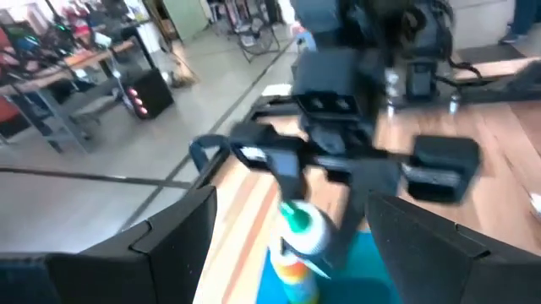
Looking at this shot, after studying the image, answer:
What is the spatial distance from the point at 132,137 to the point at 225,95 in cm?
117.4

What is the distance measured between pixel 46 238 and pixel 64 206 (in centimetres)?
35.6

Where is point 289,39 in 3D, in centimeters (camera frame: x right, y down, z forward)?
(29.0, -193.2, 458.3)

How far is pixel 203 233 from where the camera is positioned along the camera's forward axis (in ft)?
0.295

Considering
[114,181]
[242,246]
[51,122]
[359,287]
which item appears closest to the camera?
[359,287]

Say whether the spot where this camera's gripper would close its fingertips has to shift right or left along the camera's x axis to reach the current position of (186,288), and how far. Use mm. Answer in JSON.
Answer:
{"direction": "left", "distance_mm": 35}

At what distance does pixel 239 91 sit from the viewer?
337.5cm

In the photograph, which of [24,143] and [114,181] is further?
[24,143]

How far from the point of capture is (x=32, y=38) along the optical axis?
2998 mm

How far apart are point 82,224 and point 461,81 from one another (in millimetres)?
2384

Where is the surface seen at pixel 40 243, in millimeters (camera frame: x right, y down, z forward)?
(-1640, 635, 1920)

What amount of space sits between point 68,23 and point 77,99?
104.8cm

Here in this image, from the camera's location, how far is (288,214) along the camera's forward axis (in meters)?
0.182

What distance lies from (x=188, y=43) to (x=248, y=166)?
5909mm

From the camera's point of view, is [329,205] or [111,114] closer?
[329,205]

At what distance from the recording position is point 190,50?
5240 millimetres

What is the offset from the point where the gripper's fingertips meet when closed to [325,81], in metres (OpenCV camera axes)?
(0.024, -0.065, 0.063)

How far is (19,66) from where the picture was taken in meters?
2.783

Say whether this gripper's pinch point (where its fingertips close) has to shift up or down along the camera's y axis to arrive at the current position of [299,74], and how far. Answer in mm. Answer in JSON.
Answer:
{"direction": "up", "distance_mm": 72}

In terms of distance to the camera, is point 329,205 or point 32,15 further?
point 32,15

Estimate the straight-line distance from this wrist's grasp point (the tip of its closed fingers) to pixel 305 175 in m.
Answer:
0.116

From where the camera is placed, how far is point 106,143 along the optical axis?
3103mm

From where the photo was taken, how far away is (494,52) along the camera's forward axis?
2492 mm

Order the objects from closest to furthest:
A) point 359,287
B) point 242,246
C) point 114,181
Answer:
point 359,287 → point 242,246 → point 114,181

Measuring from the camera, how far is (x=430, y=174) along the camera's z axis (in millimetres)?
190

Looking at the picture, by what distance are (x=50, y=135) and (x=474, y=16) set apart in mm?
4816

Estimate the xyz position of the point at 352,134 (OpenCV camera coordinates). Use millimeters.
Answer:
(60, -15, 203)
